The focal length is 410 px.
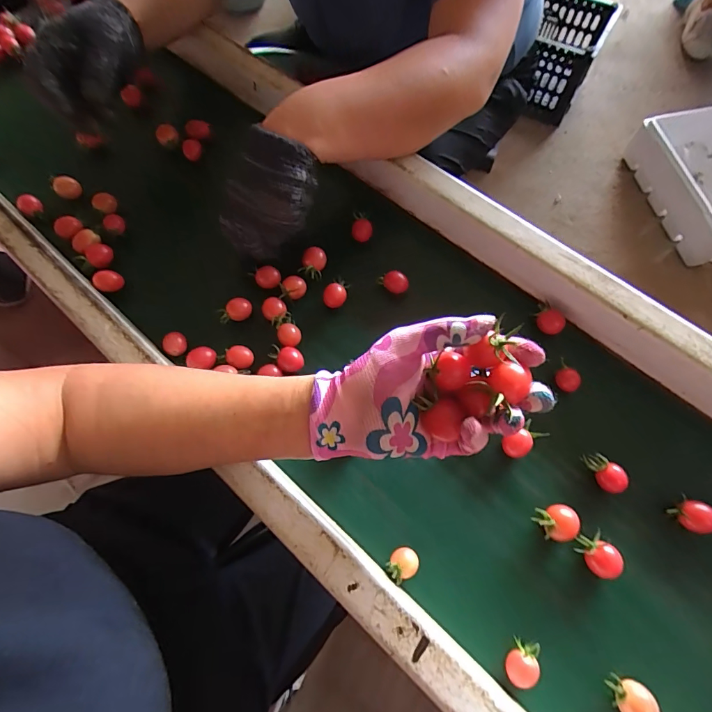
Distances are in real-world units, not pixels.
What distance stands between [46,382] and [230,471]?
0.490 feet

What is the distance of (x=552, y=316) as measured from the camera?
16.15 inches

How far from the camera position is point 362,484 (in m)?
0.38

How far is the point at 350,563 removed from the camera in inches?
12.18

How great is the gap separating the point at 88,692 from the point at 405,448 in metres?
0.21

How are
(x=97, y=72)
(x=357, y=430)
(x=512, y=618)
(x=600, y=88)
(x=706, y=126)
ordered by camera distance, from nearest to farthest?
(x=357, y=430) < (x=512, y=618) < (x=97, y=72) < (x=706, y=126) < (x=600, y=88)

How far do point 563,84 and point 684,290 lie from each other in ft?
2.18

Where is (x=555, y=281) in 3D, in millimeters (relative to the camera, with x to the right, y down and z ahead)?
(194, -72, 399)

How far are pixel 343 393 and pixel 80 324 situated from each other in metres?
0.29

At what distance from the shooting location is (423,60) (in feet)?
1.34

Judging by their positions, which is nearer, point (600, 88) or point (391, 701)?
point (391, 701)

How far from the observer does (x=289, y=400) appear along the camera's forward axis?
28.5 cm

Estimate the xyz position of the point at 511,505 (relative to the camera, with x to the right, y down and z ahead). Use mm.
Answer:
(140, 135, 370)

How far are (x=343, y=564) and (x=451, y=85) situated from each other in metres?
0.45

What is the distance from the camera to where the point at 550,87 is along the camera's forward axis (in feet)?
3.86

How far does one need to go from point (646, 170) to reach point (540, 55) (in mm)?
431

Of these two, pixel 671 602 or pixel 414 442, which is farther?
pixel 671 602

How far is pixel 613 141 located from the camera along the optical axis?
1187 mm

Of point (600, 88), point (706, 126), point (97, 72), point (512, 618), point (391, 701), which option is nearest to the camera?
point (512, 618)

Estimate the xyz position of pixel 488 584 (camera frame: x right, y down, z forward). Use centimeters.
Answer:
(11.1, 19.1, 34.3)

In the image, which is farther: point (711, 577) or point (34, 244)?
point (34, 244)

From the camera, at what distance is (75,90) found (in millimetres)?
424

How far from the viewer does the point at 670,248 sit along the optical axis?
3.508 ft
